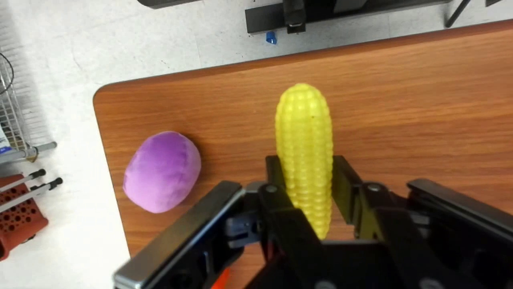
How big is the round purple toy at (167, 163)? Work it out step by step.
Real span ~ 6.7 cm
Opposite edges: (141, 207), (184, 136)
Span in the image = sqrt((184 - 141)**2 + (207 - 136)**2) = 83 px
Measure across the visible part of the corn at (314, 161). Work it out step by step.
Real span ~ 2.8 cm
Opposite edges: (281, 163), (332, 160)
Span in the image = sqrt((332 - 281)**2 + (163 - 160)**2) = 51 px
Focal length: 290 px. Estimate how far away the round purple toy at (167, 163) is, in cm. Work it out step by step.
Distance = focal length * real span / span in the image = 290 * 6.7 / 83 = 23.4 cm
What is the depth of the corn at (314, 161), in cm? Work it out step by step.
Distance = focal length * real span / span in the image = 290 * 2.8 / 51 = 15.9 cm
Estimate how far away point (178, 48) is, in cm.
104.2
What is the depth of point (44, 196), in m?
1.33
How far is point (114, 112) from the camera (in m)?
0.29
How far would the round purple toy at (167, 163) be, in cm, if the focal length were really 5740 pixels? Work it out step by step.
Distance = focal length * real span / span in the image = 5740 * 6.7 / 83 = 463.3 cm
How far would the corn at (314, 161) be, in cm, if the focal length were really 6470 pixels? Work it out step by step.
Distance = focal length * real span / span in the image = 6470 * 2.8 / 51 = 355.2 cm
